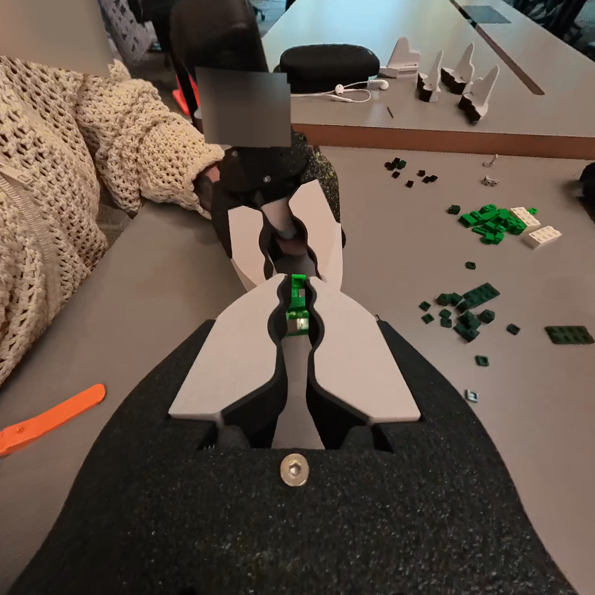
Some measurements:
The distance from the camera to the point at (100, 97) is 28.0 centimeters.
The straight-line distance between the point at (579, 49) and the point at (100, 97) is 460.5 centimeters.
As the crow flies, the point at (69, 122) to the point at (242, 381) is 34.4 centimeters.
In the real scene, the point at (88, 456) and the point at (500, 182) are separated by 48.2 centimeters, point to point.
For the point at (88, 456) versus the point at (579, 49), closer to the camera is the point at (88, 456).
